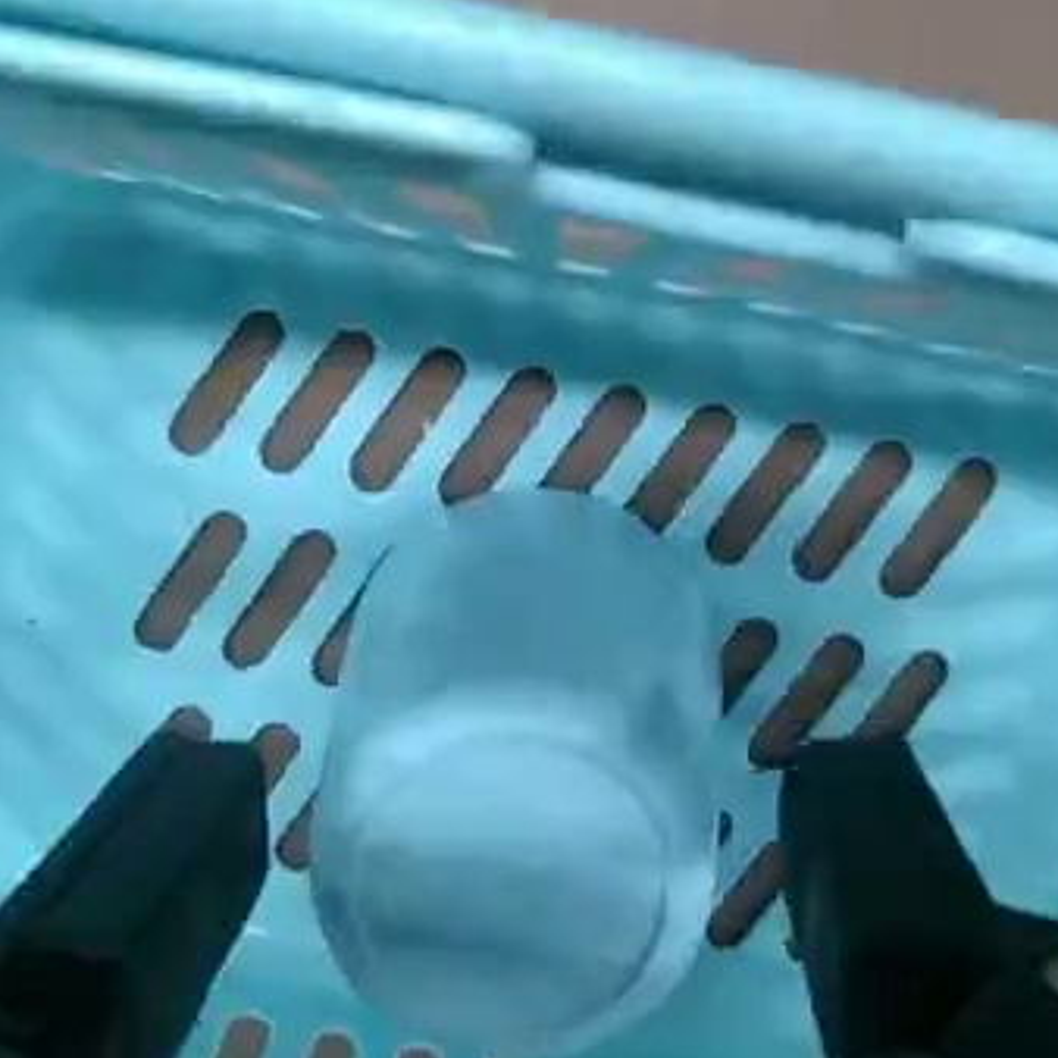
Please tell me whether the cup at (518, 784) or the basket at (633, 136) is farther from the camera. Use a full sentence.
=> Between the cup at (518, 784) and the basket at (633, 136), the one lying at greater depth is the cup.
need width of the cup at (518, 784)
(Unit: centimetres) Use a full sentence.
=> A grasp on the cup at (518, 784) requires a jaw opening of about 5.7 centimetres.
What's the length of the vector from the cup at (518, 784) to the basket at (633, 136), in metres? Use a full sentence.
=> The cup at (518, 784) and the basket at (633, 136) sit about 0.099 metres from each other.
